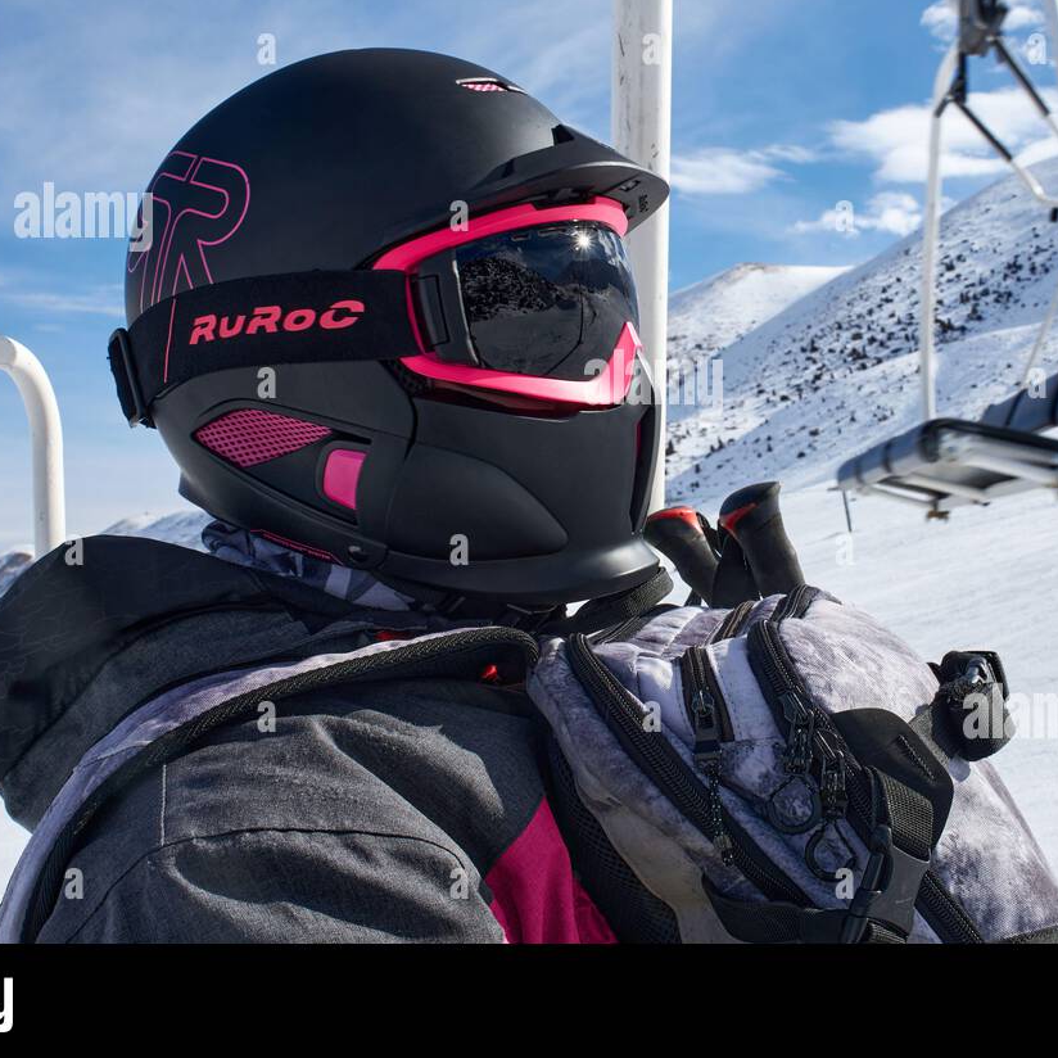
How far does the camera sit from the black ski helmet at pixel (401, 339)? 33.2 inches
Give me the range from the camera to the backpack at pixel (787, 781). 28.0 inches
What's the depth of the ski jacket at pixel (262, 778) in this frame? 25.7 inches
